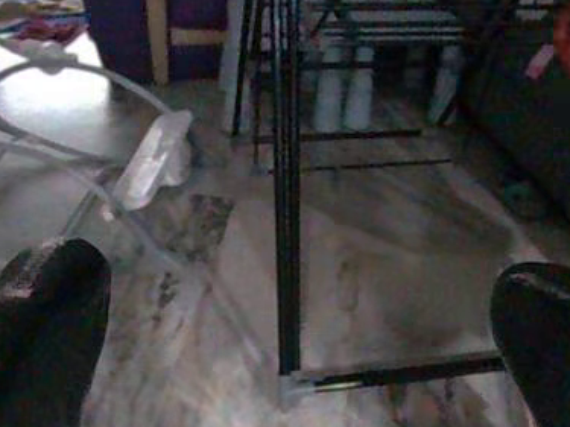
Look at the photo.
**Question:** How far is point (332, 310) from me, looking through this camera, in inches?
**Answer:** The camera is 43.5 in from point (332, 310).

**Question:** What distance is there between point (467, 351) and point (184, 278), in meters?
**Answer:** Close to 0.522 m.

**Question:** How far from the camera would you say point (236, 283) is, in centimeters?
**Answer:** 114.4 cm from the camera.

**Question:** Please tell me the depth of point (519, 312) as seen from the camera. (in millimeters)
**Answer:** Its depth is about 96 mm.

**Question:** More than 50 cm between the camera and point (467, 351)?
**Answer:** Yep

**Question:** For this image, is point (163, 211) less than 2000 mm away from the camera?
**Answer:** Yep

